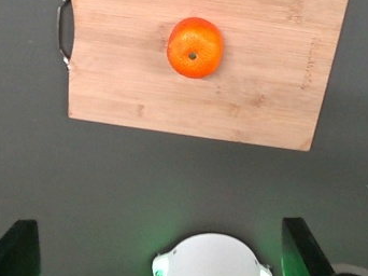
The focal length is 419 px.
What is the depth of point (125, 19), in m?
0.513
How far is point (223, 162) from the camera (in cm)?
58.3
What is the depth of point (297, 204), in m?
0.600
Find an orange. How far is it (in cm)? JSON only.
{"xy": [195, 48], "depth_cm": 46.4}
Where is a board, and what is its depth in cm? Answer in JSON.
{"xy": [271, 9], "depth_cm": 49.8}
